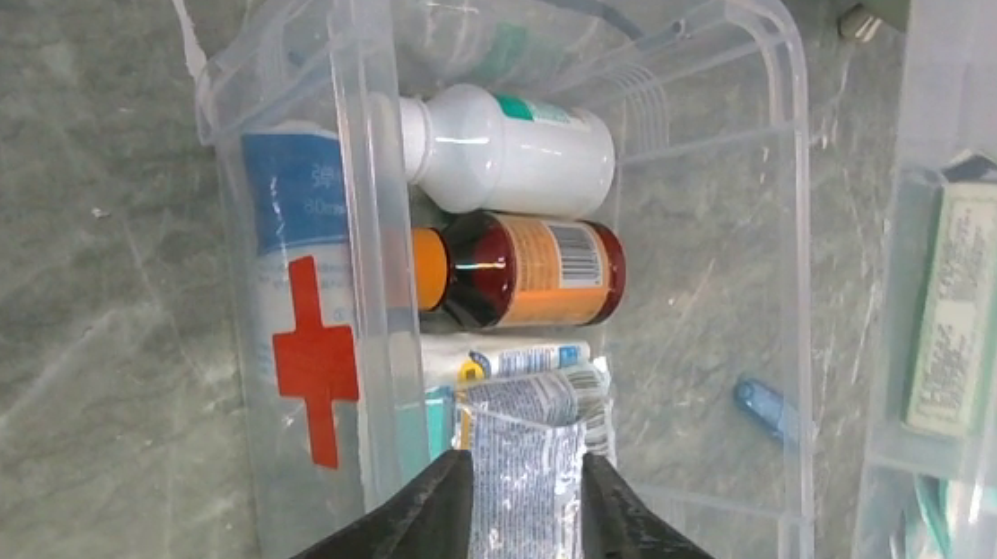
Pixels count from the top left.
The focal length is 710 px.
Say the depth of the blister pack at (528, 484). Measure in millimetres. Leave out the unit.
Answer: 262
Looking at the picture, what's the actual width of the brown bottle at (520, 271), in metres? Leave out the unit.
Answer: 0.042
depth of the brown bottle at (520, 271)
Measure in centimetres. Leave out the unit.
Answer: 25.6
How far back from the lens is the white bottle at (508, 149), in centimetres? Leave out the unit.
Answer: 25.1
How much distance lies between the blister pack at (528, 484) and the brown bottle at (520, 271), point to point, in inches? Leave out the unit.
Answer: 3.1
